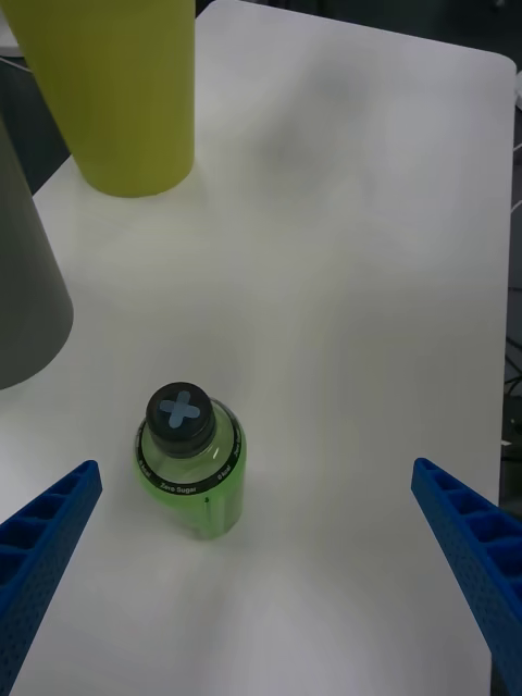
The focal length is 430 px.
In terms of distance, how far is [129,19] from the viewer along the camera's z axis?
1.229 ft

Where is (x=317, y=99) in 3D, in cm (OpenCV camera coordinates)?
(9.5, -41.3, 69.8)

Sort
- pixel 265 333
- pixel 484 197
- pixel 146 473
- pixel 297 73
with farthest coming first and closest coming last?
pixel 297 73 → pixel 484 197 → pixel 265 333 → pixel 146 473

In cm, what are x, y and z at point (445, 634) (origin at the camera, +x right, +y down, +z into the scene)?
(14.4, 22.0, 32.7)

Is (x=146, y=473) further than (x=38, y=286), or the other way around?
(x=38, y=286)

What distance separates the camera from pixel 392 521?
36.8 cm

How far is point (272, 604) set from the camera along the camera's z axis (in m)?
0.332

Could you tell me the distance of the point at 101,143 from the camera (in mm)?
483

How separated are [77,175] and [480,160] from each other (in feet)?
1.911

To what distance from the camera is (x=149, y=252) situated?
511mm

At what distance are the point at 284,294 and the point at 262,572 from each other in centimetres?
28.5

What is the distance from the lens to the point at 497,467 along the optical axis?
0.397 meters

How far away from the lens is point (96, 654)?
0.310 metres

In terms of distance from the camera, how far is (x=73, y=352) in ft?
1.435

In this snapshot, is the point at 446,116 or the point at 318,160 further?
the point at 446,116

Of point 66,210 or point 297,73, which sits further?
point 297,73

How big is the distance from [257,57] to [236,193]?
366mm

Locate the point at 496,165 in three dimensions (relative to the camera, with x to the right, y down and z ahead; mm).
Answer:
(353, -275, 630)

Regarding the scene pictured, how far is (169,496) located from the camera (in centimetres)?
21.7

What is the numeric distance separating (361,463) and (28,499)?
29.4 cm

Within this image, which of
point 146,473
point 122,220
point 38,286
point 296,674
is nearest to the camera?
point 146,473

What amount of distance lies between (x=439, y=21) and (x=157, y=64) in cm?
304.3

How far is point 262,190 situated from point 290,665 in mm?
520
